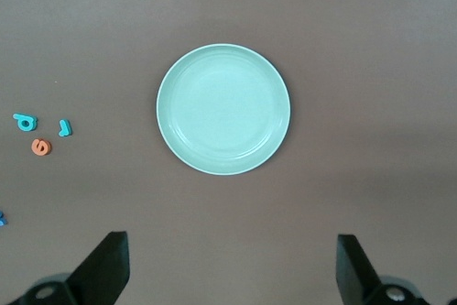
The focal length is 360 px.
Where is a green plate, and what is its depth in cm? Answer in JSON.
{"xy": [223, 100], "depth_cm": 54.7}
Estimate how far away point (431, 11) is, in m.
0.528
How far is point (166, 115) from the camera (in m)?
0.538
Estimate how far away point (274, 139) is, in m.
0.544
